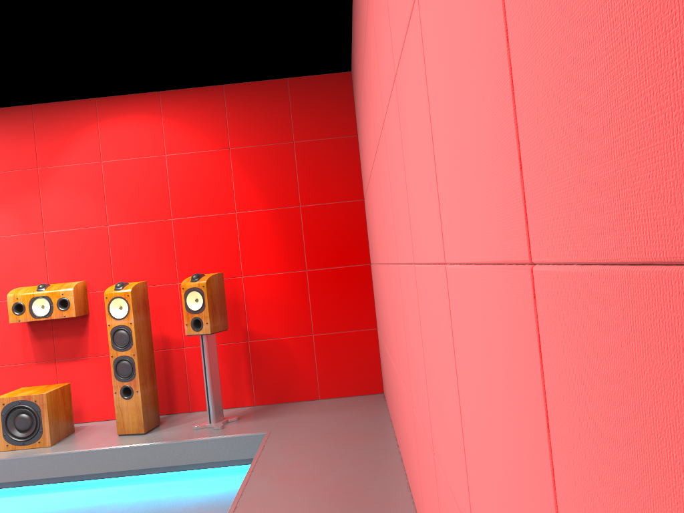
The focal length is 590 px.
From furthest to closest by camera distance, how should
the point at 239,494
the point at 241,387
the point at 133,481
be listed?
the point at 241,387, the point at 133,481, the point at 239,494

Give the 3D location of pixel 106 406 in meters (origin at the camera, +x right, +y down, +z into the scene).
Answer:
(-1.82, 1.16, 4.57)

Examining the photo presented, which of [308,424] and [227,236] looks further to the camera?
[227,236]

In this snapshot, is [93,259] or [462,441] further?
[93,259]

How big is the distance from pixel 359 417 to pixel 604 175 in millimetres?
3713

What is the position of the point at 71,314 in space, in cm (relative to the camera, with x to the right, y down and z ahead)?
(-199, 42, 435)

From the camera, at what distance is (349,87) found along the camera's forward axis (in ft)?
15.0

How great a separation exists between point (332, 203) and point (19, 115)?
2.53 meters

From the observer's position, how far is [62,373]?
458 centimetres

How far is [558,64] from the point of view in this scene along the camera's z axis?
449 mm

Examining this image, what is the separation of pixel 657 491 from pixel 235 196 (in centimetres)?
439

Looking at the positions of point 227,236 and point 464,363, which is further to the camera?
point 227,236

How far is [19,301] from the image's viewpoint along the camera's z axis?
436 centimetres

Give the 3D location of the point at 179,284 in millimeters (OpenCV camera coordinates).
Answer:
(-1257, 219, 4579)

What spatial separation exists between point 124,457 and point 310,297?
5.57ft

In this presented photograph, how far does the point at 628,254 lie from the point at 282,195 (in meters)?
4.28

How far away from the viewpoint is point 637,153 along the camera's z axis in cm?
34

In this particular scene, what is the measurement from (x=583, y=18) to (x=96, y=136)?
15.6ft

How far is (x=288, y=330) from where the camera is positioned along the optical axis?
4.57 metres

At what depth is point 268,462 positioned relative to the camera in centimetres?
318

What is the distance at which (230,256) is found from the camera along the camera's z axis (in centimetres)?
458

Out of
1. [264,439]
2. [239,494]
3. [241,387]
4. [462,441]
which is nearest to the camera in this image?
[462,441]

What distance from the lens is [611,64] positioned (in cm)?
37
